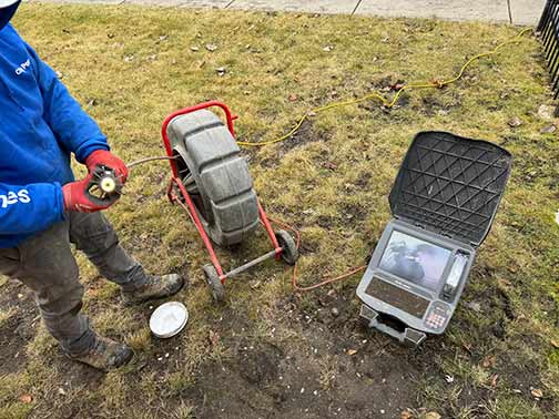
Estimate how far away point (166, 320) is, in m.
2.703
